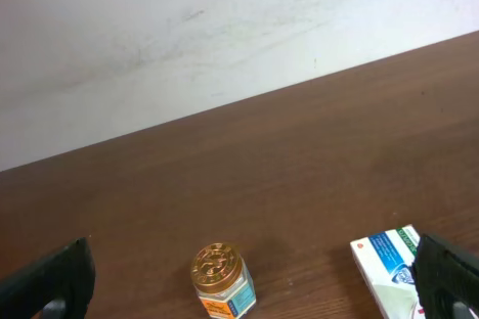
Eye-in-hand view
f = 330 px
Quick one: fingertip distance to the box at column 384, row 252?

My estimate: 185 millimetres.

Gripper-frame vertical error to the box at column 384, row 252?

Go 113 millimetres down.

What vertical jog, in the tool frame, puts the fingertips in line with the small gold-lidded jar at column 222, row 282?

124 millimetres down.

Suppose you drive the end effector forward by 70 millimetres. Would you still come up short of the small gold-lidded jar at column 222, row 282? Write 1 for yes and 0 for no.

1

